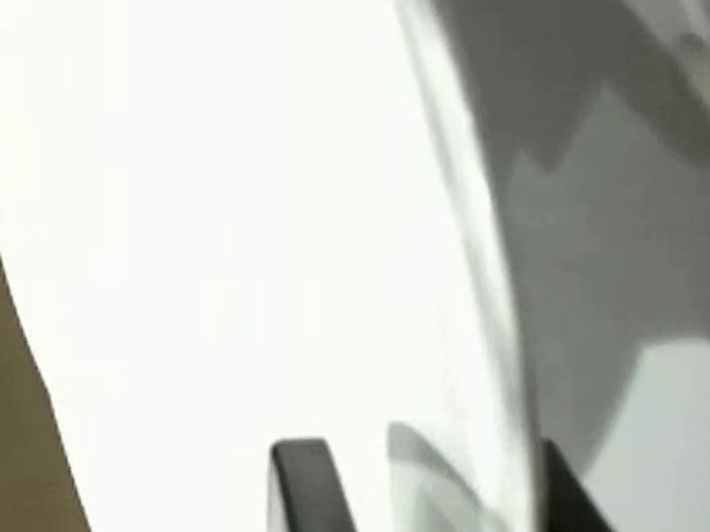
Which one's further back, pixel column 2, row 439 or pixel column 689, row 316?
Pixel column 2, row 439
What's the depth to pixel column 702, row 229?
18.6 centimeters
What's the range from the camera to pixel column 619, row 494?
19.8 centimeters
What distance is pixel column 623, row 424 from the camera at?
19.5 centimeters
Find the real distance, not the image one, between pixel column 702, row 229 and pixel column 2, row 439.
33.1 centimeters
